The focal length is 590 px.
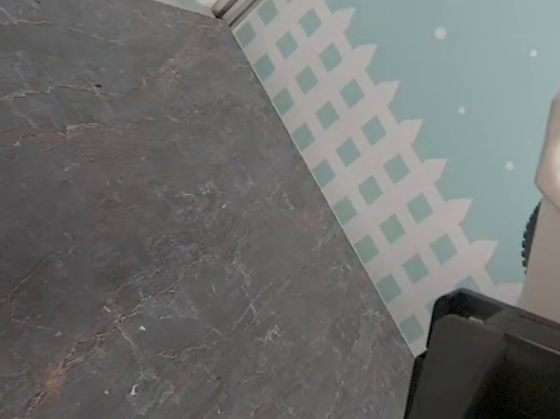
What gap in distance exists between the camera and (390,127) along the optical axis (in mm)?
786

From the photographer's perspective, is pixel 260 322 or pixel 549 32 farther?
pixel 549 32

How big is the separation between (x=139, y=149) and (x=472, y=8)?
0.43 metres

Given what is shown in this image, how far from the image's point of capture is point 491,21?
0.69 m

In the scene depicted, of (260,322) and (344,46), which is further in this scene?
(344,46)

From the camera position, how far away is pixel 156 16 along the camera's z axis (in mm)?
742

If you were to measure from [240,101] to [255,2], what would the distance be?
19.2 centimetres

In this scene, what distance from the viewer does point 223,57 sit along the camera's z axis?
805 mm

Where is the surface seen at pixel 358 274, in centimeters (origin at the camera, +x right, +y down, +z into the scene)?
(10.7, 7.6, 75.7)

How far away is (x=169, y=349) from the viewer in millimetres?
503

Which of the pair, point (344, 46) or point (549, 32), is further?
point (344, 46)

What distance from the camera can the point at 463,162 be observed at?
729 mm

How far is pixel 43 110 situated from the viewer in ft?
1.79

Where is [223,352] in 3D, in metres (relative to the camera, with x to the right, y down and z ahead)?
(-0.039, 0.111, 0.537)

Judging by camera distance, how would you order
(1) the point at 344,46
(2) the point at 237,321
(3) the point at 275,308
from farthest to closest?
1. (1) the point at 344,46
2. (3) the point at 275,308
3. (2) the point at 237,321

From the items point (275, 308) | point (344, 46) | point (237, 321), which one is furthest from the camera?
point (344, 46)

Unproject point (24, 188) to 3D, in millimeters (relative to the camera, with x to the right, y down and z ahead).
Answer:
(-178, -18, 494)

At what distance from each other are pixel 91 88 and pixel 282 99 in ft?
1.11

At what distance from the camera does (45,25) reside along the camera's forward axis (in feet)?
1.97

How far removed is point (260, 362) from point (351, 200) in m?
0.33

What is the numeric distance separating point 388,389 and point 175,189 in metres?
0.31

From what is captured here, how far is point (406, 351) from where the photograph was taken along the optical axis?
0.74 meters

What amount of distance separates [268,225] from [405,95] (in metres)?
0.26
